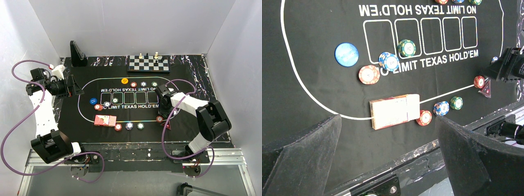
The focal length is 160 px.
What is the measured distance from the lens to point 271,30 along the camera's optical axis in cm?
27.3

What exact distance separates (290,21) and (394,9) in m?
0.22

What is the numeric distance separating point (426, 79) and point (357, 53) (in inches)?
8.02

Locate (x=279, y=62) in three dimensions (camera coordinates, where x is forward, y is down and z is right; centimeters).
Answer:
(28.4, -6.5, -19.9)

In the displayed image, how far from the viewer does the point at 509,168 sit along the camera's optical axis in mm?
61

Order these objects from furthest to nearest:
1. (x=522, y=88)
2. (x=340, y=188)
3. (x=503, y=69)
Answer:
(x=522, y=88) → (x=503, y=69) → (x=340, y=188)

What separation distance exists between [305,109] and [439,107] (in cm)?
34.0

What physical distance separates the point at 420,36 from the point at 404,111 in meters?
0.20

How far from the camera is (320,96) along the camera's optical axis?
12.76 inches

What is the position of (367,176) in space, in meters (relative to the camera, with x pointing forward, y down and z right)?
(0.401, 0.194, -0.057)

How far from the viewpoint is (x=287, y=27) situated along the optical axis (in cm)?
28.3

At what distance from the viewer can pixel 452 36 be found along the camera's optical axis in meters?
0.47

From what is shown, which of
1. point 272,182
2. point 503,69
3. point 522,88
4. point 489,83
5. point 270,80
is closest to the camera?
point 272,182

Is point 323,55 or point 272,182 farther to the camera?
point 323,55

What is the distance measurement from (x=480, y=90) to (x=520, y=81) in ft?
0.96

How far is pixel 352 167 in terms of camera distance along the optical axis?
376mm

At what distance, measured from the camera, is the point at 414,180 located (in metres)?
0.48

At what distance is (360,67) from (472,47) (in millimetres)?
386

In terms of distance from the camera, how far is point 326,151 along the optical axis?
0.376ft

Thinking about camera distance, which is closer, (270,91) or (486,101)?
(270,91)

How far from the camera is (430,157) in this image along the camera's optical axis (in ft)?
1.63

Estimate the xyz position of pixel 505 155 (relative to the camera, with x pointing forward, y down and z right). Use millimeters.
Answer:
(62, 22, 45)

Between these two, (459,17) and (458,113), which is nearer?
(459,17)
